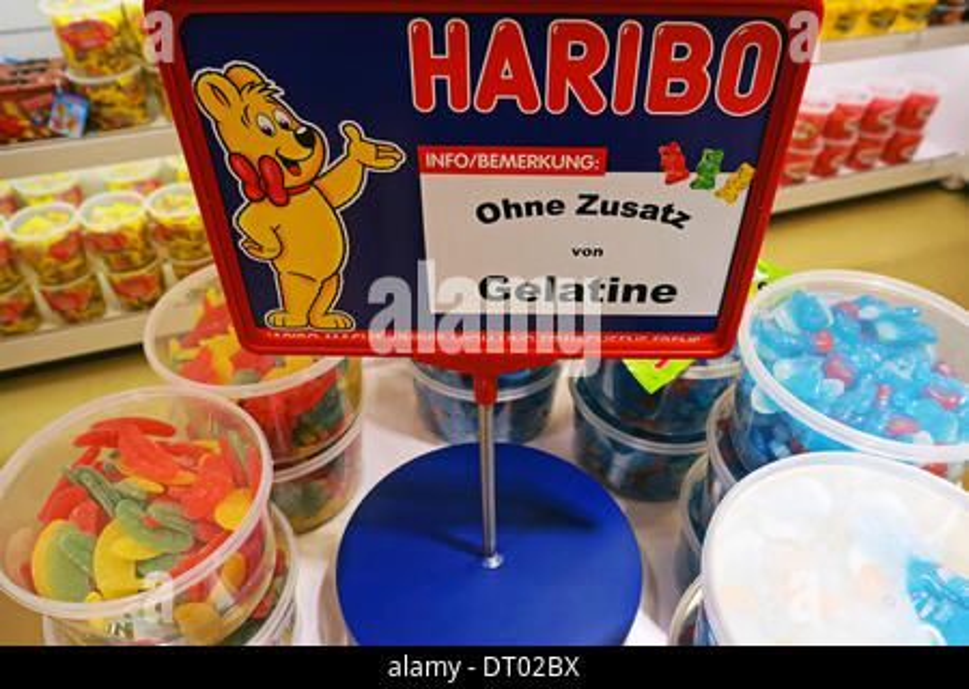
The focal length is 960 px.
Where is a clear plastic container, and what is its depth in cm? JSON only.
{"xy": [250, 377], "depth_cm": 72.6}
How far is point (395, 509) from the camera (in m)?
0.727
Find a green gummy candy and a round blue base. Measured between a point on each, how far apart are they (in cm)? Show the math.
Green gummy candy: at (65, 569), depth ≈ 61.1 cm
Round blue base: at (451, 573), depth ≈ 68.0 cm
Offset across the image ≈ 24.4 cm
Depth offset = 68.0 − 61.1 = 6.9 cm
Distance = √(offset across the image² + depth offset²) = √(24.4² + 6.9²) = 25.4 cm
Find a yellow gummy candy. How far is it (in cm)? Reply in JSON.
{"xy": [44, 558], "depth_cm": 61.5}
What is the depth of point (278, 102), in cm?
46.7
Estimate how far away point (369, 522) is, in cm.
71.7
